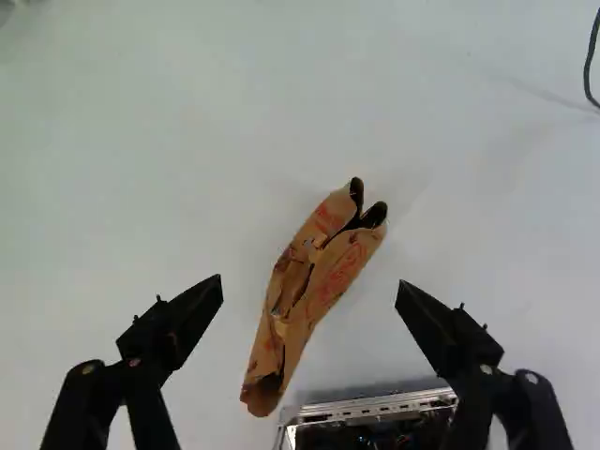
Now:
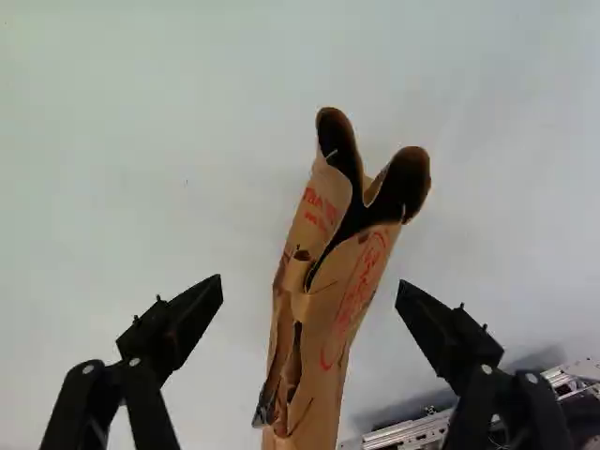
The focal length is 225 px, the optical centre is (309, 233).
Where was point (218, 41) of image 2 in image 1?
[292, 85]
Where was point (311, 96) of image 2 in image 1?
[344, 142]
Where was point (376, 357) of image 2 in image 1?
[331, 345]
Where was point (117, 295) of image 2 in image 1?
[140, 238]
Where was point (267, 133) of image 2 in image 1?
[305, 156]
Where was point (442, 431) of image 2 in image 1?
[363, 412]
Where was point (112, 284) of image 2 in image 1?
[139, 227]
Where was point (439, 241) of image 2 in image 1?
[400, 269]
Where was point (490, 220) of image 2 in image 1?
[439, 265]
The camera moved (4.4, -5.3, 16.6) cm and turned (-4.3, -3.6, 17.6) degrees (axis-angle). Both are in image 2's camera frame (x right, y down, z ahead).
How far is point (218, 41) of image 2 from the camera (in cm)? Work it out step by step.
Same point in image 1: (292, 85)
Lens distortion: small
With the camera's turn undone = (292, 85) rotated by (4.3, 3.6, -17.6) degrees = (257, 72)
Disparity in x = 257 - 218 = 39 px
Pixels from centre = 257 - 309 = -52 px
Depth = (focal length * move right - pixels from centre * move ahead) / disparity = (225 * 4.4 - (-52) * 16.6) / 39 = (990 - (-863.2)) / 39 = 1853.2 / 39 = 47.5 cm
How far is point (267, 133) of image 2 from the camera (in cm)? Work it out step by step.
Same point in image 1: (305, 156)
Lens distortion: small
With the camera's turn undone = (305, 156) rotated by (4.3, 3.6, -17.6) degrees = (293, 140)
Disparity in x = 293 - 267 = 26 px
Pixels from centre = 293 - 309 = -16 px
Depth = (focal length * move right - pixels from centre * move ahead) / disparity = (225 * 4.4 - (-16) * 16.6) / 26 = (990 - (-265.6)) / 26 = 1255.6 / 26 = 48.3 cm
